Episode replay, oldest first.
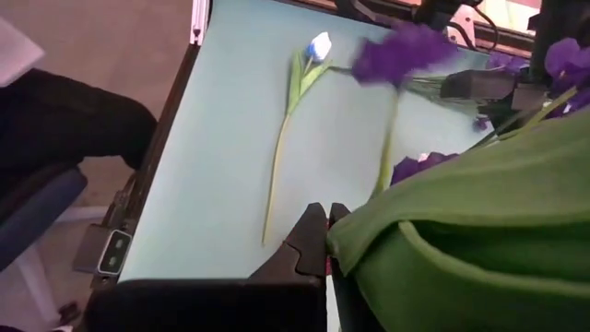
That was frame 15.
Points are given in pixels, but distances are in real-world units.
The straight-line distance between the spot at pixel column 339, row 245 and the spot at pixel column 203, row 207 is 32.1 centimeters.
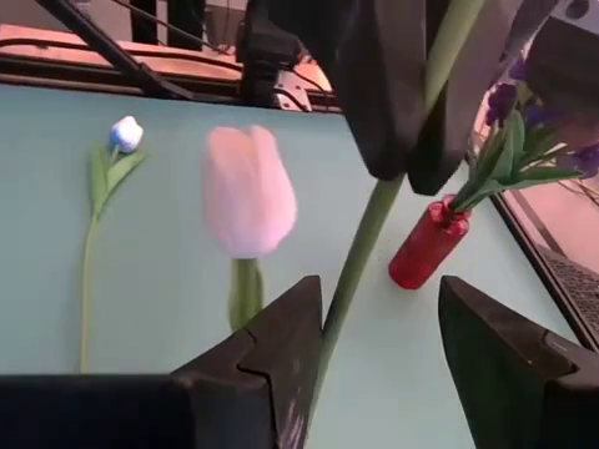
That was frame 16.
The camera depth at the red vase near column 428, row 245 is 44.9 centimeters.
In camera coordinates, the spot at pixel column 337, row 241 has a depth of 52.6 centimeters.
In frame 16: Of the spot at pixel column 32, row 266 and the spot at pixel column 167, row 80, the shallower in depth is the spot at pixel column 32, row 266.
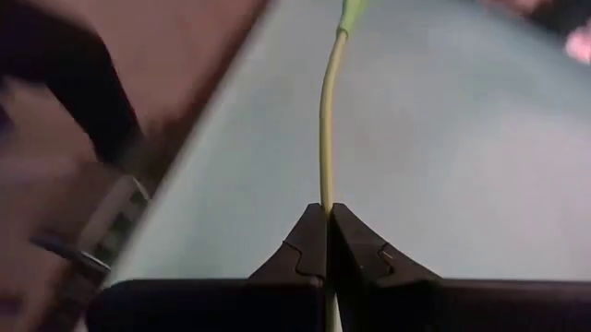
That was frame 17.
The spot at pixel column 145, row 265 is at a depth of 18.1 centimeters.
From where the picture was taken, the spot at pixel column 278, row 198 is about 22.3 centimeters away.
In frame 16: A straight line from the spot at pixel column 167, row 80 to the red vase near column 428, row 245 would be 44.4 centimeters long.
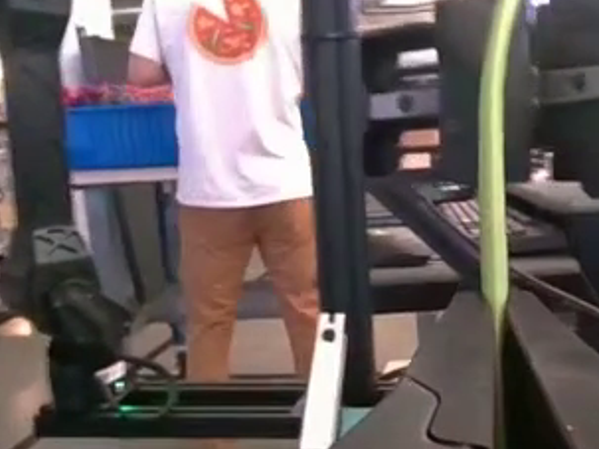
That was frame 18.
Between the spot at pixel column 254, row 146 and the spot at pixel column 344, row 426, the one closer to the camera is the spot at pixel column 344, row 426.
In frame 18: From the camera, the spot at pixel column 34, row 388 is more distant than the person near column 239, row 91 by 122.4 centimeters.
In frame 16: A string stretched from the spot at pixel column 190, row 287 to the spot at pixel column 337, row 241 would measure 19.1 centimeters.
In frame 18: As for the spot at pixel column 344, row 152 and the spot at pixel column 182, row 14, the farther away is the spot at pixel column 182, row 14.
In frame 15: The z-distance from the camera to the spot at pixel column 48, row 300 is 90.5 centimeters.
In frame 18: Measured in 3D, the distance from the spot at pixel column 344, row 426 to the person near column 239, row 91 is 122.7 centimeters.
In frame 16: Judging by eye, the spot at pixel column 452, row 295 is 9.3 centimeters from the camera.
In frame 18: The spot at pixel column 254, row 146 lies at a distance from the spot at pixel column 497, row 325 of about 157.7 centimeters.
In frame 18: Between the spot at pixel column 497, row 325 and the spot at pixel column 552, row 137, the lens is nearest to the spot at pixel column 497, row 325.
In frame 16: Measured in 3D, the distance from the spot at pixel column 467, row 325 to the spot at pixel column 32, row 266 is 44.6 centimeters.
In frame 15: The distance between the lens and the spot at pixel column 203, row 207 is 37.1 centimeters.
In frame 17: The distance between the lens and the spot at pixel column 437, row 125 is 29.8 centimeters.
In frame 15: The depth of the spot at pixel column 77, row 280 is 99.2 centimeters.
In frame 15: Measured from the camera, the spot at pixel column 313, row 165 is 41.5 centimeters away.
